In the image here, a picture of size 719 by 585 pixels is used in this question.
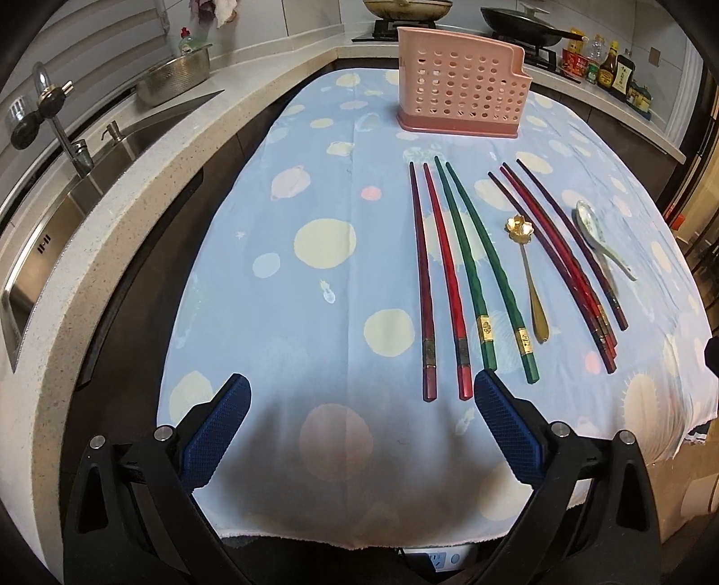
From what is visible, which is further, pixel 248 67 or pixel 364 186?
pixel 248 67

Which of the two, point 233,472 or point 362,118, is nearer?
point 233,472

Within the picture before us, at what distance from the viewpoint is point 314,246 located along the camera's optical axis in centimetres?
22.1

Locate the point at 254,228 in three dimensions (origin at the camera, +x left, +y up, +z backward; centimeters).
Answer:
(9.8, 5.9, -23.8)

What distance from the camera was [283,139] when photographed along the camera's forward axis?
1.058ft

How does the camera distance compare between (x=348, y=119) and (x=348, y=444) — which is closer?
(x=348, y=444)

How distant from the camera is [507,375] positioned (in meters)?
0.158

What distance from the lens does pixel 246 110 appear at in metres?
0.326

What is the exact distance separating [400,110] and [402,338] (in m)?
0.326

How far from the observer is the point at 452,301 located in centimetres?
18.7

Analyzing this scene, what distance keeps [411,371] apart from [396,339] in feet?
0.080

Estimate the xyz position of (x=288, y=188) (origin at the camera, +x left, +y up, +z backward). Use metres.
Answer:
(0.074, 0.106, -0.263)

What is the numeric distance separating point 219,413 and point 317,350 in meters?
0.099

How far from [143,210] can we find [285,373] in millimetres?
224

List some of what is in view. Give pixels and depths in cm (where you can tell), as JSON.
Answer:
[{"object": "steel sink", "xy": [68, 216]}, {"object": "pink perforated utensil holder", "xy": [463, 97], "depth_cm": 27.2}, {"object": "gold flower spoon", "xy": [530, 279], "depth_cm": 19.4}, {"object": "blue dotted tablecloth", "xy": [315, 279], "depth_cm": 20.5}, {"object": "metal bowl", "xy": [175, 79]}, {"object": "white ceramic spoon", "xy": [600, 241]}]

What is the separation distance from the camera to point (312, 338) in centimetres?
18.1

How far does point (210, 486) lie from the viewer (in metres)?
0.129

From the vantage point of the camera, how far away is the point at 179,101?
0.439 m
